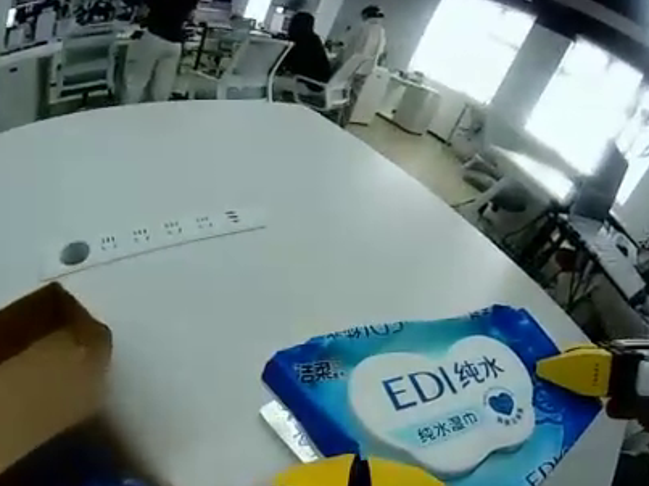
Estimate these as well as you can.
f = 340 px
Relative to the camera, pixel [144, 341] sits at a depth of 26 cm.
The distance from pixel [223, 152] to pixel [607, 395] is 64 cm.
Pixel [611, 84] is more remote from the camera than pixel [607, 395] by 236 cm.
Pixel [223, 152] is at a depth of 60 cm.
